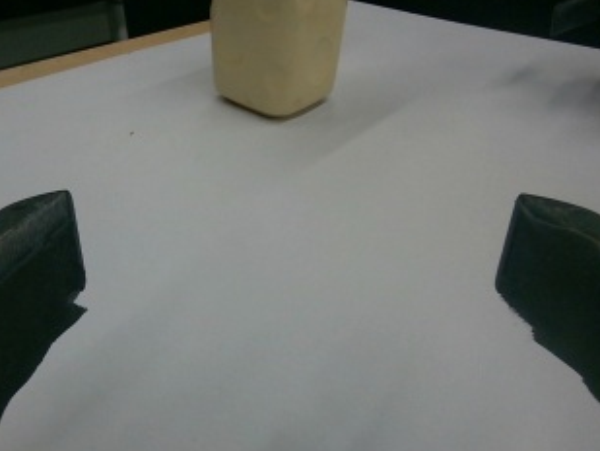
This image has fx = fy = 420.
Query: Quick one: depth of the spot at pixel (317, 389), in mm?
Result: 156mm.
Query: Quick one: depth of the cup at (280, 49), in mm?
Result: 284mm.
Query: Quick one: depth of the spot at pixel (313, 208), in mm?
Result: 242mm.
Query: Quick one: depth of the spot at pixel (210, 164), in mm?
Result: 267mm.
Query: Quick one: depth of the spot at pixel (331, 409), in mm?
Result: 150mm.
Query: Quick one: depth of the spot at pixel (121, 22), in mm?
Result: 1615mm.
